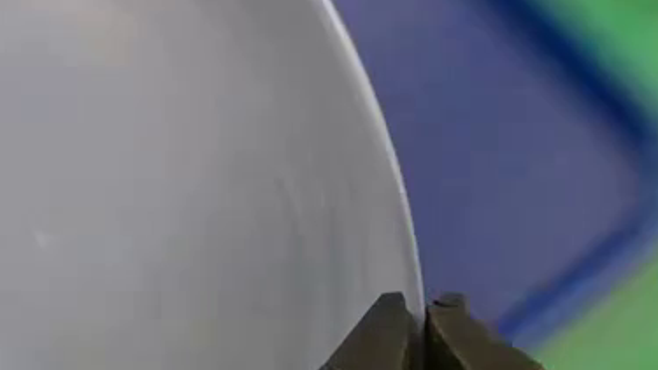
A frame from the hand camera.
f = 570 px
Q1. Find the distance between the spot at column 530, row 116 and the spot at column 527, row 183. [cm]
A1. 4.2

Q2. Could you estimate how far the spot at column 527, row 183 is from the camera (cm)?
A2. 32.0

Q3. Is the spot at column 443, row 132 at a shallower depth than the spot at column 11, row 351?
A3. No.

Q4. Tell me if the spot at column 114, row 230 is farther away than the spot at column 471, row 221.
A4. No.

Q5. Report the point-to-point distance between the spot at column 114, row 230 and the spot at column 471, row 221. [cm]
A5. 21.8

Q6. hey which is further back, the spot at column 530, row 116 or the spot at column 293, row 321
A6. spot at column 530, row 116

